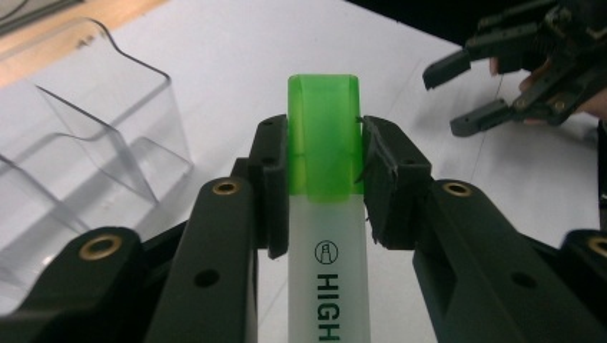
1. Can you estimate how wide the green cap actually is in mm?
21
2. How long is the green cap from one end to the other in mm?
38
